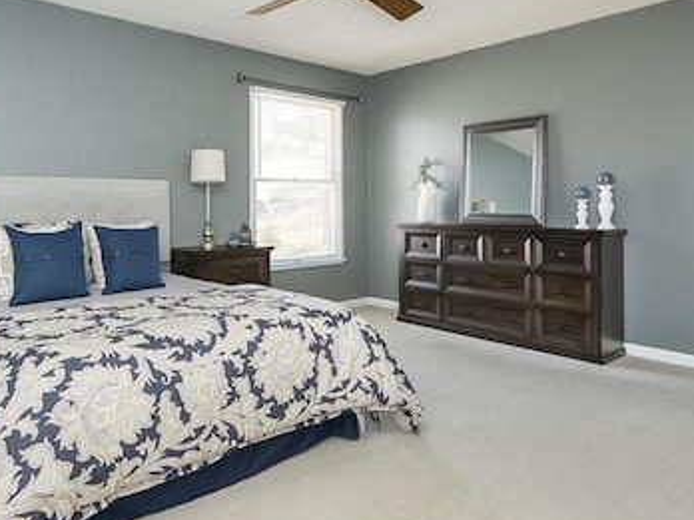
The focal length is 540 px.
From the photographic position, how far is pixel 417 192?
231 inches

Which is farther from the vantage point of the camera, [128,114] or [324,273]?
[324,273]

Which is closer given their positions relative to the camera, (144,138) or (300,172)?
(144,138)

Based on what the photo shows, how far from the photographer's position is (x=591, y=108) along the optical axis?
4.79m

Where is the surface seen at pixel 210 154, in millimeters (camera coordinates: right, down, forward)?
(-1164, -891, 4295)

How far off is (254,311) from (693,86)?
12.4 ft

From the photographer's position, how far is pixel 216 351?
7.13ft

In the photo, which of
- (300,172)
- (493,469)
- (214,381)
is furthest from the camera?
(300,172)

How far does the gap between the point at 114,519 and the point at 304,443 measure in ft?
3.12

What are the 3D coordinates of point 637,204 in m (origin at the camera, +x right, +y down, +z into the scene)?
(2.23, -0.48, 4.65)

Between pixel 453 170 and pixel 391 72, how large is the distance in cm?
139

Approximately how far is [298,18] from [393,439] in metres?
3.18

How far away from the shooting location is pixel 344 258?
6.11 m

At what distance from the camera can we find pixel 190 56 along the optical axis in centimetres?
443

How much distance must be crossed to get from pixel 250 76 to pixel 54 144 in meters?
2.02

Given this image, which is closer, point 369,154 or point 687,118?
point 687,118

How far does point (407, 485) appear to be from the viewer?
2.43m

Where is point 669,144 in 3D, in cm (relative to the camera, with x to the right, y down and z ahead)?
(239, -91, 446)

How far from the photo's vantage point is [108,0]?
354cm

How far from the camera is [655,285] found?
15.2 ft

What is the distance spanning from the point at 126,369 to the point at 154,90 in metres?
3.08

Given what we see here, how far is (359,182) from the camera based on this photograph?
20.5 ft

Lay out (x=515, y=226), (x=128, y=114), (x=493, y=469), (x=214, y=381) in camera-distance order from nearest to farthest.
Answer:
(x=214, y=381), (x=493, y=469), (x=128, y=114), (x=515, y=226)
